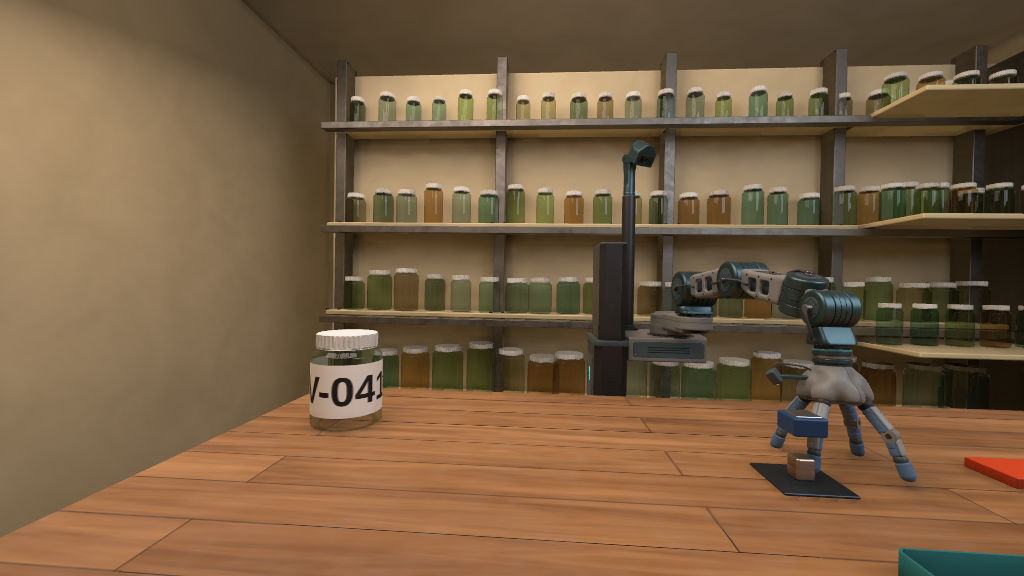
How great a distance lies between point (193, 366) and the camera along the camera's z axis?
7.670 ft

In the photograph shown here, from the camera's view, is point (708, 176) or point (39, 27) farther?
point (708, 176)

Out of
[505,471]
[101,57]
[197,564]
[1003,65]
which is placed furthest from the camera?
[1003,65]

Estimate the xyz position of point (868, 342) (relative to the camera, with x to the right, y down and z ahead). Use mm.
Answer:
(1797, 275, 2091)

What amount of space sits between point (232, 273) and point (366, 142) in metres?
1.186

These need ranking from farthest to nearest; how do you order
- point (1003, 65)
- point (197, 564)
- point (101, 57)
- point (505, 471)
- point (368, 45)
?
point (368, 45)
point (1003, 65)
point (101, 57)
point (505, 471)
point (197, 564)

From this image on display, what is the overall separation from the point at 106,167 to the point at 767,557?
2658 mm

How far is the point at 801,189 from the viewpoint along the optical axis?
7.776ft

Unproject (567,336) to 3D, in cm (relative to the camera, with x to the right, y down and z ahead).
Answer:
(33.1, 28.9, 247.4)

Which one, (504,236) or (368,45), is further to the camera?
(368,45)

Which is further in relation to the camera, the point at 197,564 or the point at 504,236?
the point at 504,236

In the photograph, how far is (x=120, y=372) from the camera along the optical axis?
1.932 metres

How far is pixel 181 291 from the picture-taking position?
2.252 metres

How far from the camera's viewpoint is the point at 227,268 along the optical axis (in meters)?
2.577

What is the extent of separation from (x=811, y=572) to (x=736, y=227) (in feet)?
6.682

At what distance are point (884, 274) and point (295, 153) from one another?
403.4 cm

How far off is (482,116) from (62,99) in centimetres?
185.7

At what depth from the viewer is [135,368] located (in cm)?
200.4

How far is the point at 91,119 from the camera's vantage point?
1790 millimetres

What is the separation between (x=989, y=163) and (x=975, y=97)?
725mm

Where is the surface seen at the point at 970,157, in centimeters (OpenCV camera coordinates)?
(244.8, -69.7, 221.5)

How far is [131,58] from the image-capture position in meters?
1.958

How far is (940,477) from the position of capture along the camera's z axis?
70.1cm
